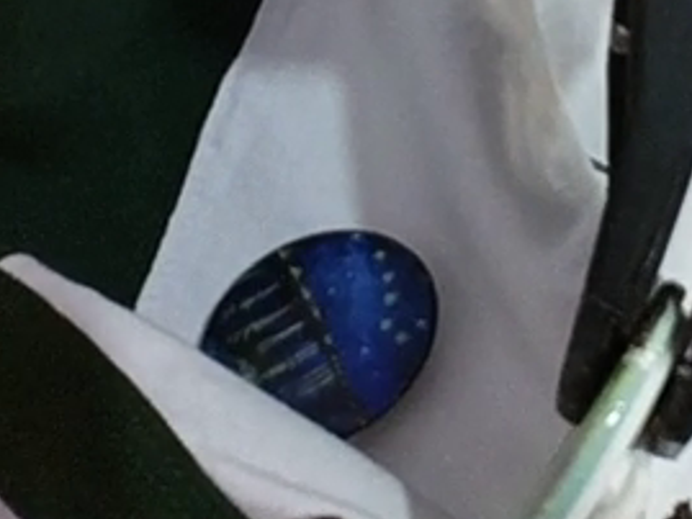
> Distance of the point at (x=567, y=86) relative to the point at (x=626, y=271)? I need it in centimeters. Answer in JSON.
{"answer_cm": 18.7}
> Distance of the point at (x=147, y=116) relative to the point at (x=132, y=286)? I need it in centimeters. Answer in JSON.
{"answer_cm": 3.7}
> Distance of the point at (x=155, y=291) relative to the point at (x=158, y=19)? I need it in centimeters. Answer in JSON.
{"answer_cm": 6.0}
